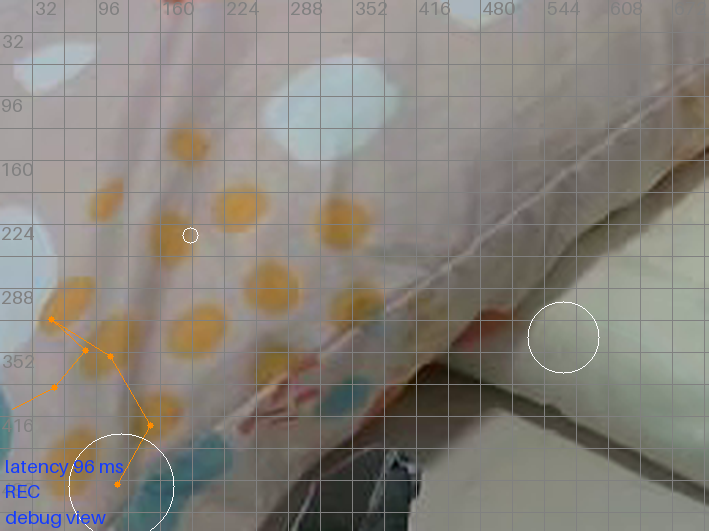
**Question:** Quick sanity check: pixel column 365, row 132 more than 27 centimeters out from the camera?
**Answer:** Yep

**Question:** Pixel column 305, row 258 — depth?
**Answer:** 31.5 centimeters

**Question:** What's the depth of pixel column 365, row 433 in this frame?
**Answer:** 39.0 centimeters

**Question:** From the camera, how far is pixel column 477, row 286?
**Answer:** 34.3 centimeters

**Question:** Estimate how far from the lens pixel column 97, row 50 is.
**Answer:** 36.4 centimeters

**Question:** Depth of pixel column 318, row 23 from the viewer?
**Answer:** 35.6 centimeters

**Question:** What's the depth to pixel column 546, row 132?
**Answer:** 34.8 centimeters

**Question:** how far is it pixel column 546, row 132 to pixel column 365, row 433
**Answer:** 12.2 centimeters

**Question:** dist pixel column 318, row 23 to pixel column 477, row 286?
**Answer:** 9.5 centimeters

